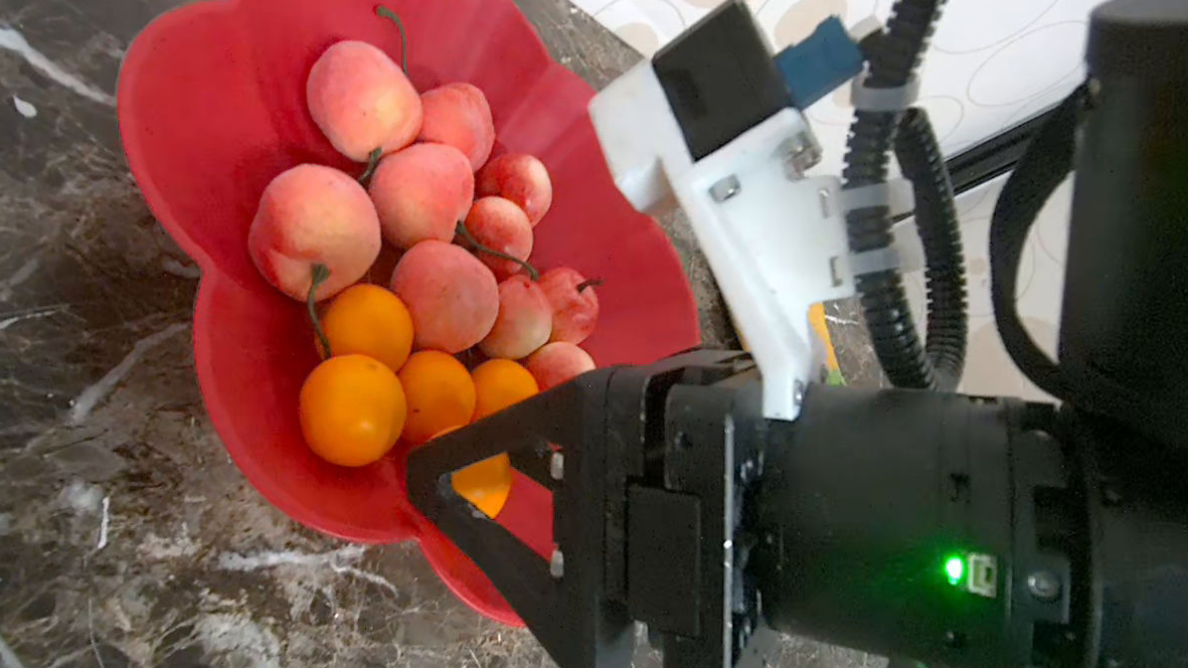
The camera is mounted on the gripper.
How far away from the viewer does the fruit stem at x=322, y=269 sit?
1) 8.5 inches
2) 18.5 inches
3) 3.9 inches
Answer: 1
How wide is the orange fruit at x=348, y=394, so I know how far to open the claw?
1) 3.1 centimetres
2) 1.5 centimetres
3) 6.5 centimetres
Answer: 1
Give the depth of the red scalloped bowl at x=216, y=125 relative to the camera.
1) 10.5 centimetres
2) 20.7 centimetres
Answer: 2
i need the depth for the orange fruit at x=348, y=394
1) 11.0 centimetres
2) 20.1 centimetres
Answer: 2
